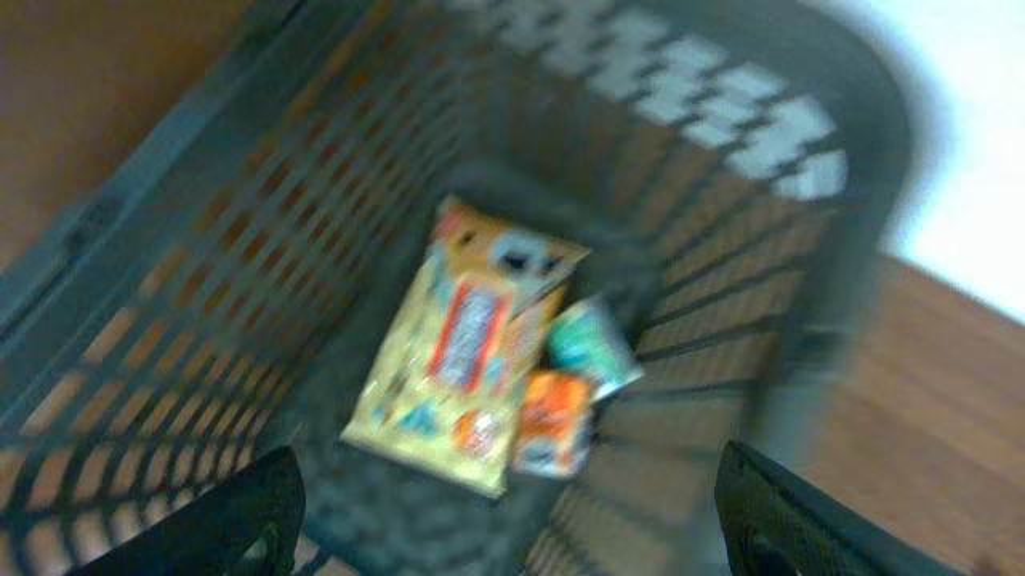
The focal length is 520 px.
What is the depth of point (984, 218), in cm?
44.7
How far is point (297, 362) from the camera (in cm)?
40.7
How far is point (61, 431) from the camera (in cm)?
24.0
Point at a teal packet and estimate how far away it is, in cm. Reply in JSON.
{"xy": [588, 349], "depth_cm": 41.0}
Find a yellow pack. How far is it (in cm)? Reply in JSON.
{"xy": [436, 415], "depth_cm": 41.0}
